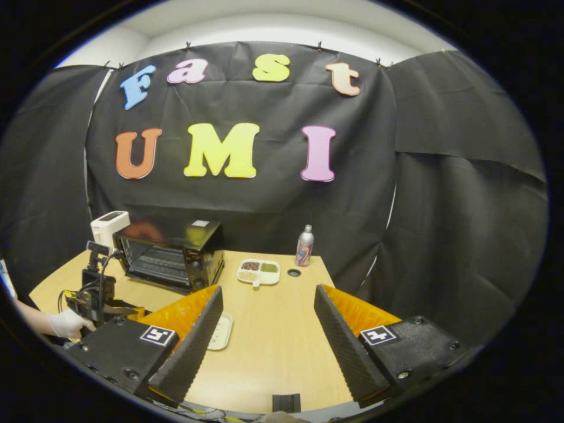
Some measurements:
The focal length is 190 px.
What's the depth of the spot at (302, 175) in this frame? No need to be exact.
around 86 centimeters
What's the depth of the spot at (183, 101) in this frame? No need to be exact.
around 73 centimeters
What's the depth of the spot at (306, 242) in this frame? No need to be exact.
around 73 centimeters
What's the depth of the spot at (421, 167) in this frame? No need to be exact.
around 68 centimeters
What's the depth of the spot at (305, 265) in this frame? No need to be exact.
around 75 centimeters
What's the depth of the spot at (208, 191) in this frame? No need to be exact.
around 84 centimeters
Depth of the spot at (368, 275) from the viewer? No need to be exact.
around 101 centimeters
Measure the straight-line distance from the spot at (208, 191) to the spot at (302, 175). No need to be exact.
around 46 centimeters
